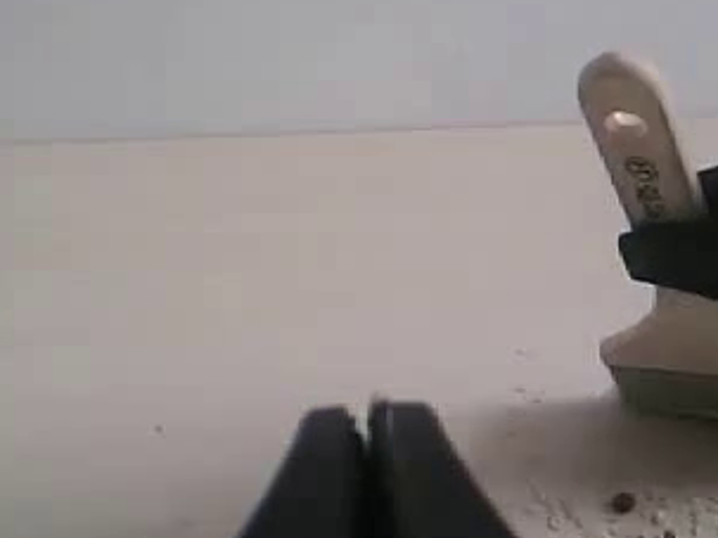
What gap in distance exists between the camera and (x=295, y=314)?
546 mm

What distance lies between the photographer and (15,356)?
507 millimetres

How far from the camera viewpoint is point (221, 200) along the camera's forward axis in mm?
645

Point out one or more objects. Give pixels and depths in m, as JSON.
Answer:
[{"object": "brush", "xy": [712, 340], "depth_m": 0.442}]

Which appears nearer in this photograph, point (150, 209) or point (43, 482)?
point (43, 482)

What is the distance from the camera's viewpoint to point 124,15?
670 millimetres

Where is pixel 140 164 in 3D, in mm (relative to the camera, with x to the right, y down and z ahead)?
(-128, -61, 678)

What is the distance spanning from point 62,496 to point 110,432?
1.55 inches

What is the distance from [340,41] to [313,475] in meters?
0.624

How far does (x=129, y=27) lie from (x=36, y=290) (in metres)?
0.195

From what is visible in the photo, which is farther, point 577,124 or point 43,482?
point 577,124

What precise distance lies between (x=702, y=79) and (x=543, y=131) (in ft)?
0.381

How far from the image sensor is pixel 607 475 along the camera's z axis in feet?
1.506

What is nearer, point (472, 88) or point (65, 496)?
point (65, 496)

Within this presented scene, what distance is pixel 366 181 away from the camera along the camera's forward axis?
674 mm

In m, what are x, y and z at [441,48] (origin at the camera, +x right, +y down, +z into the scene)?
(0.052, -0.138, 0.721)

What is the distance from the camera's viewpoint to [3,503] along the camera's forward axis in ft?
1.405

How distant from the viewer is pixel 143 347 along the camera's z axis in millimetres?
517
